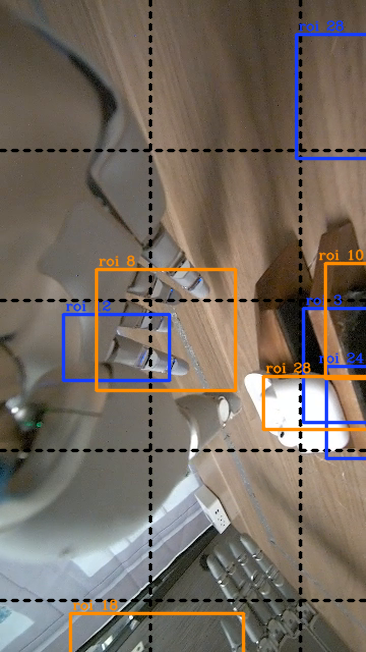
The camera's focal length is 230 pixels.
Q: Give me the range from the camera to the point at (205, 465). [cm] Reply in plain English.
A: Somewhere near 67.7 cm.
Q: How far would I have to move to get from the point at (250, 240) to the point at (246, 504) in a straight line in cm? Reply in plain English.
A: approx 65.7 cm
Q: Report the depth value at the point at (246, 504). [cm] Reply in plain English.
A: Maybe 57.6 cm.
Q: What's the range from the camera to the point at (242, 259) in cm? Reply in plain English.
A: It's about 20.5 cm away.
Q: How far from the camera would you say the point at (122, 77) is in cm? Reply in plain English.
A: The point at (122, 77) sits about 20.3 cm away.
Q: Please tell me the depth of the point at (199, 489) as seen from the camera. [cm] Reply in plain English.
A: I'd say 81.0 cm.
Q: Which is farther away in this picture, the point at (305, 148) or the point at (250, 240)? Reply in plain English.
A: The point at (250, 240) is deeper.
